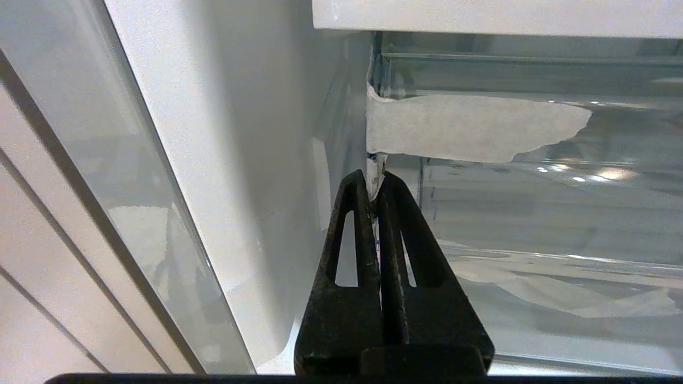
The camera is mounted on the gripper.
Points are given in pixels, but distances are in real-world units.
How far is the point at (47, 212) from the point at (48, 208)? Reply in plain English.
The distance separating the point at (47, 212) and the point at (48, 208) is roughly 0.2 cm.
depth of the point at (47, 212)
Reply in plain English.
The depth of the point at (47, 212) is 11.9 cm.
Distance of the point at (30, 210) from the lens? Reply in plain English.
In this image, the depth of the point at (30, 210) is roughly 11.5 cm.
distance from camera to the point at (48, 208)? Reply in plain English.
The range from the camera to the point at (48, 208) is 11.8 cm.
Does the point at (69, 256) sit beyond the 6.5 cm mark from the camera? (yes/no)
yes
